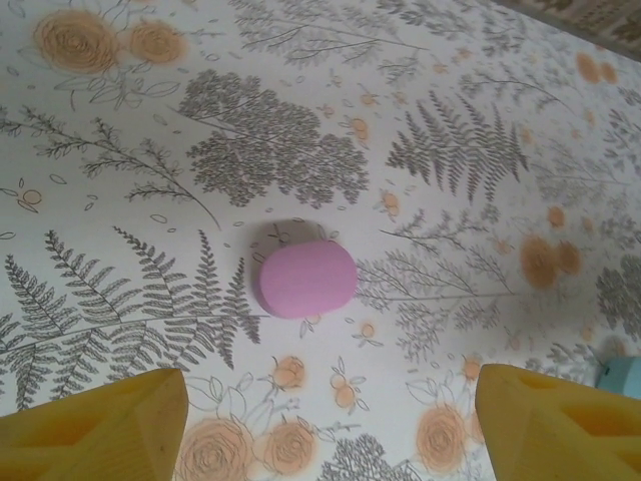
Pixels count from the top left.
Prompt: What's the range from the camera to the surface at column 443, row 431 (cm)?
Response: ~25.9 cm

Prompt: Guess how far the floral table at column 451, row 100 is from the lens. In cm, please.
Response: ~33.4 cm

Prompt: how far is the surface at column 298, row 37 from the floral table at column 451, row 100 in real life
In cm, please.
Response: ~14.1 cm

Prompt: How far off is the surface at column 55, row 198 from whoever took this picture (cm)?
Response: ~19.6 cm

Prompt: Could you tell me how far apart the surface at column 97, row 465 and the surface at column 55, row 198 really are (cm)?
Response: ~17.8 cm

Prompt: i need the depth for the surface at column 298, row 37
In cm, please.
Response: ~28.2 cm

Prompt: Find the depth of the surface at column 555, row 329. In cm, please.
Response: ~32.5 cm

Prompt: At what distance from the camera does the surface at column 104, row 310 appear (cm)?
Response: ~19.4 cm

